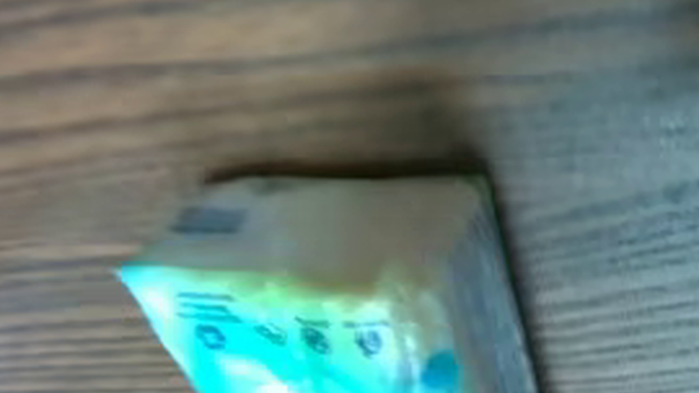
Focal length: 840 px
[request] If I'm looking through this camera, how far away is point 692,244? (Unit: m) Just the number.
[reply] 0.122
[request] Find the depth of point 78,112. (Unit: m) Just the number.
[reply] 0.147
[request] How much distance lies between point 260,270 and point 231,86, point to point? (Unit: m) Just the number.
[reply] 0.030
[request] At what distance from the camera does point 247,373 appear? (Unit: m) Just the number.
[reply] 0.129
